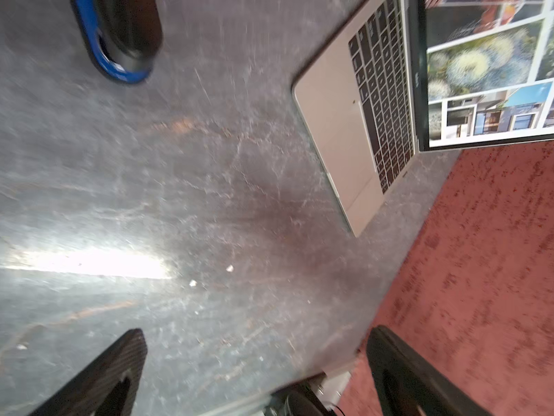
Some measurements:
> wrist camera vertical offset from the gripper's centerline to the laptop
9cm up
